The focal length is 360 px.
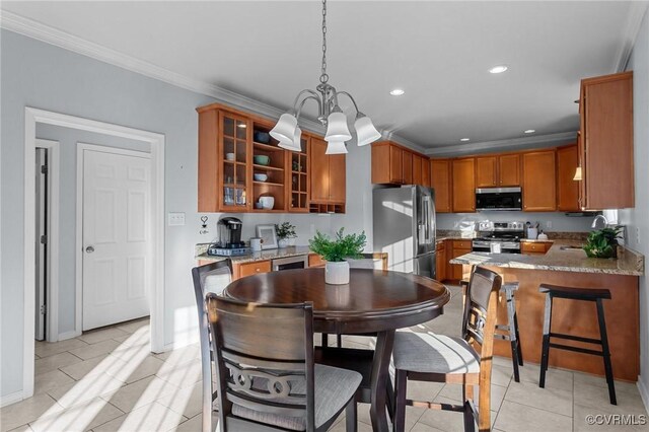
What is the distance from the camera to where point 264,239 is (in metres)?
4.23

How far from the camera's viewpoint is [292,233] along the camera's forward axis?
473 centimetres

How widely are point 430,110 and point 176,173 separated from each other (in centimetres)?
310

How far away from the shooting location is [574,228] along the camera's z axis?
19.1 feet

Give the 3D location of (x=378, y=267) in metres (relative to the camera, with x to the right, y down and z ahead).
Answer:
(0.53, 0.50, 3.49)

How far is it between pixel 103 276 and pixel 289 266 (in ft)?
6.89

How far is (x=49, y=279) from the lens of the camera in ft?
11.8

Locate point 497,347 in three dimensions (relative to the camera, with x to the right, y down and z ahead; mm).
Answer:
(1497, 1137, 3105)

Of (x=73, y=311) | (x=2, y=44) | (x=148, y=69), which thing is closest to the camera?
(x=2, y=44)

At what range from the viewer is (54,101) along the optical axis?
2.64 metres

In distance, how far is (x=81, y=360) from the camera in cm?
311

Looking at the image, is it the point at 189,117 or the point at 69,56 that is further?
the point at 189,117

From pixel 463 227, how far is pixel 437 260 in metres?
1.06

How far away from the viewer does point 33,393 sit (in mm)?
2514

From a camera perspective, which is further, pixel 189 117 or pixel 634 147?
pixel 189 117

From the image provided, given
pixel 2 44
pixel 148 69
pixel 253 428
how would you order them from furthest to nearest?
pixel 148 69 > pixel 2 44 > pixel 253 428

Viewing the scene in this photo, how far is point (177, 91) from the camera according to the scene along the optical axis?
345 cm

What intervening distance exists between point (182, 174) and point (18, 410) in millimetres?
2094

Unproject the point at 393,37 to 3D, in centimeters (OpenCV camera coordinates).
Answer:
(52, -133, 267)

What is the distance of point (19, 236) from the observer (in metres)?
2.47

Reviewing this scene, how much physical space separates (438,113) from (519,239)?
105 inches

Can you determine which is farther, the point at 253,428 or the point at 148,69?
the point at 148,69

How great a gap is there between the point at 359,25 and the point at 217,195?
1955mm
